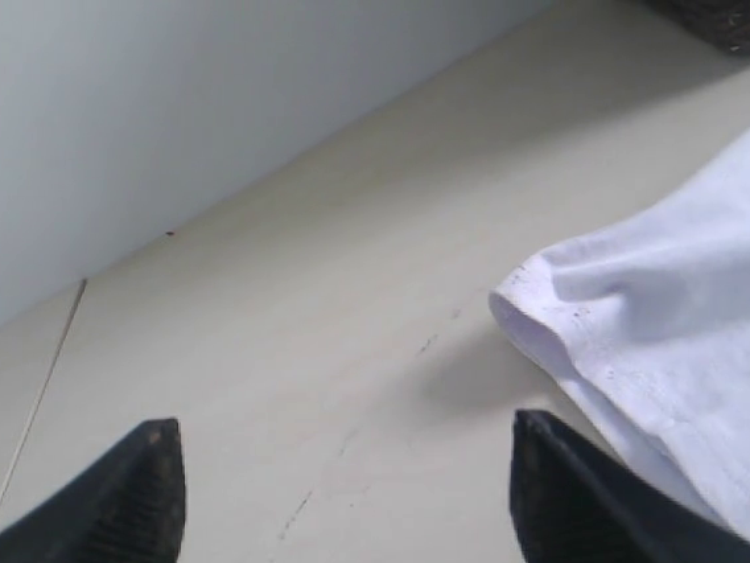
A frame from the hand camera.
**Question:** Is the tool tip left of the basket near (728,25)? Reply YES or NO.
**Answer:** YES

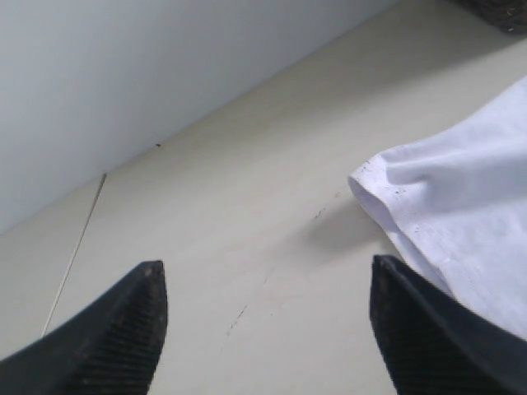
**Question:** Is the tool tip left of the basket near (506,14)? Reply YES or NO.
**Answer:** YES

